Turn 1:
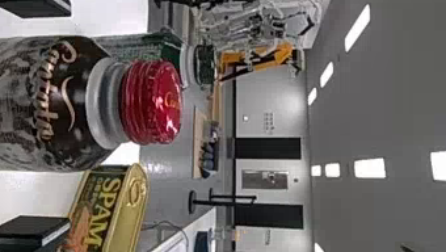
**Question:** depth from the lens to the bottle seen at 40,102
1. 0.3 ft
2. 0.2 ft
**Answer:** 1. 0.3 ft

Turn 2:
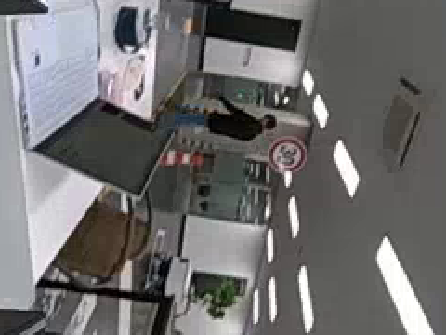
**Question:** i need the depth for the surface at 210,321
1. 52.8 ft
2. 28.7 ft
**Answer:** 2. 28.7 ft

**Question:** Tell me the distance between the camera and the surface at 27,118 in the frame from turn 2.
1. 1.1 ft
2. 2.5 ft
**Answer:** 2. 2.5 ft

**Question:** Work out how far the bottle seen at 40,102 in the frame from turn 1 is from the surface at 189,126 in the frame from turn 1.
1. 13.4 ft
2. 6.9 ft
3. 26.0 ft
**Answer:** 1. 13.4 ft

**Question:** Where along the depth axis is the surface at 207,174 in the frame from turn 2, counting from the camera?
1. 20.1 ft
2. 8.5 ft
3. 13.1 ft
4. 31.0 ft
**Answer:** 4. 31.0 ft

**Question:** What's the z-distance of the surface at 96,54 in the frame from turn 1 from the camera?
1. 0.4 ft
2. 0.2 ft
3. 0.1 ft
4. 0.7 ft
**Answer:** 1. 0.4 ft

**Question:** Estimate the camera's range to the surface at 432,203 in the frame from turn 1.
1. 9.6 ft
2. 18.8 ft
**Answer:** 1. 9.6 ft

